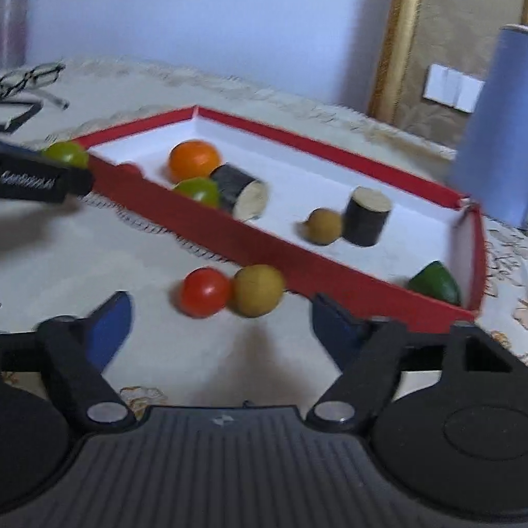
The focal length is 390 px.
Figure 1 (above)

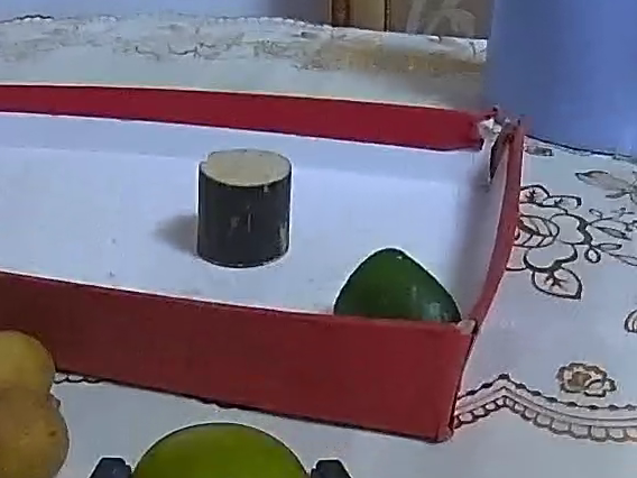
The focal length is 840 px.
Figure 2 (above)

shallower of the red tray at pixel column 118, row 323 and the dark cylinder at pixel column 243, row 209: The red tray
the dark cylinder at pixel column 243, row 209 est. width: 3 cm
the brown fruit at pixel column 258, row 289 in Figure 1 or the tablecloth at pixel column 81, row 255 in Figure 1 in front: The brown fruit
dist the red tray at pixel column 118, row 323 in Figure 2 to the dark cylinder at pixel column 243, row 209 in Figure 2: 8 cm
